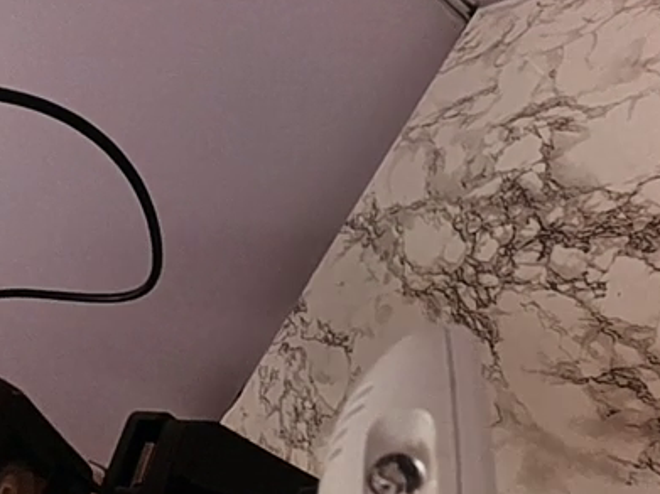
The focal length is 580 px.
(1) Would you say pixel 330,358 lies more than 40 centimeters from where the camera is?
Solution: Yep
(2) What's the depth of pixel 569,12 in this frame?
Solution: Approx. 53.7 centimeters
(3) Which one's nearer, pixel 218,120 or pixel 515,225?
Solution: Pixel 515,225
